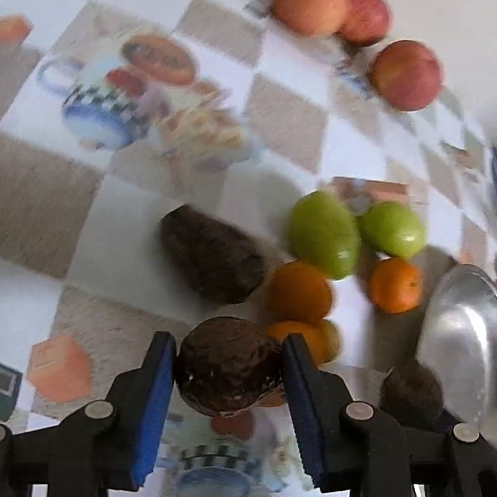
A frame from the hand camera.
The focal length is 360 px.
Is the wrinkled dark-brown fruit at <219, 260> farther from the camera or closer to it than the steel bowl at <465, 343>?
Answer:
Closer.
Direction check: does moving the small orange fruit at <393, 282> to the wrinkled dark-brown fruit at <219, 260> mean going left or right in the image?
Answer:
Left.
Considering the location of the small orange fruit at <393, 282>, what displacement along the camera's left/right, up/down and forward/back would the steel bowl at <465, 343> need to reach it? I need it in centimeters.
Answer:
Left: 13.0 cm; up: 7.4 cm; back: 7.4 cm.
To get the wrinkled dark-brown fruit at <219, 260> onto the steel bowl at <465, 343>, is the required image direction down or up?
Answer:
Down.
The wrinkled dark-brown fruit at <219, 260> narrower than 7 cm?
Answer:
Yes.
